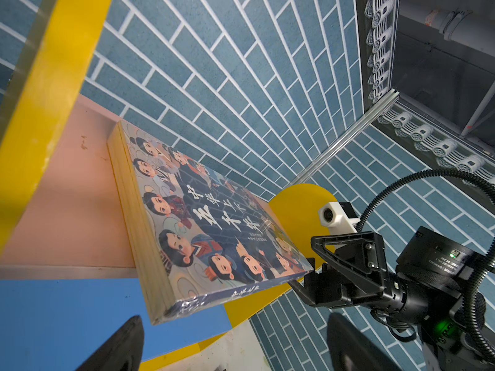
1. Is the gripper's aim off from the cartoon book at (212, 250) by more than 3.7 cm?
[A] Yes
[B] No
B
2. Relative to the blue board at (35, 325), is the cartoon book at (212, 250) farther from or closer to the camera?
[A] farther
[B] closer
B
3. Left or right: which way does the cartoon book at (212, 250) travel to reach the yellow base strip at (51, 66) in this shot?
[A] left
[B] right
A
4. If the cartoon book at (212, 250) were picked up and set down at the blue board at (35, 325), which way would it have moved across the image: left or right?
[A] left
[B] right
A
